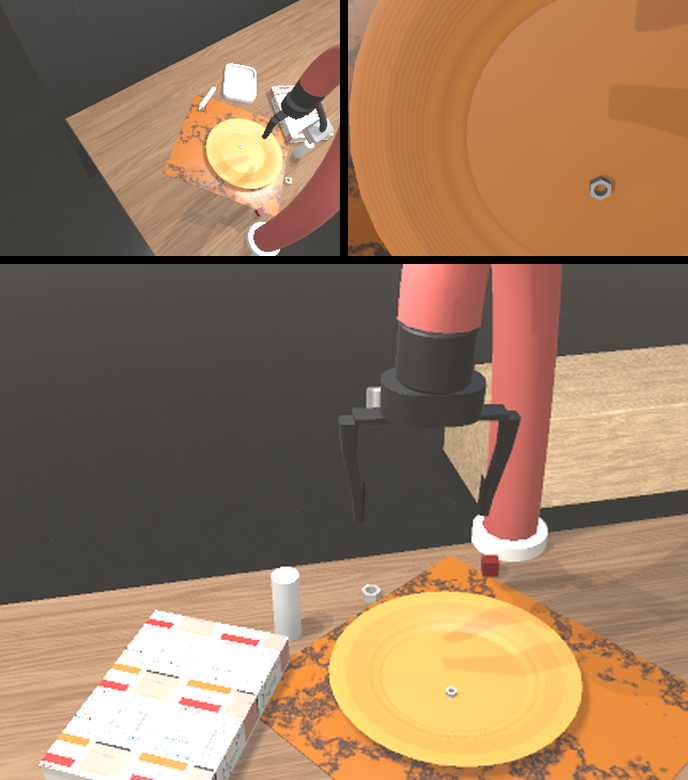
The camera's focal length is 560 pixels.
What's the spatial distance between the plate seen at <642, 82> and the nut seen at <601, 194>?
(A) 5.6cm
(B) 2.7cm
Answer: A
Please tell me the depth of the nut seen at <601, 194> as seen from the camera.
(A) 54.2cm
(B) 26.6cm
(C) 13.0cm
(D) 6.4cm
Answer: B
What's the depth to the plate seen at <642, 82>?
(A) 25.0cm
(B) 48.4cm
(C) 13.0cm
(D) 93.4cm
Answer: A
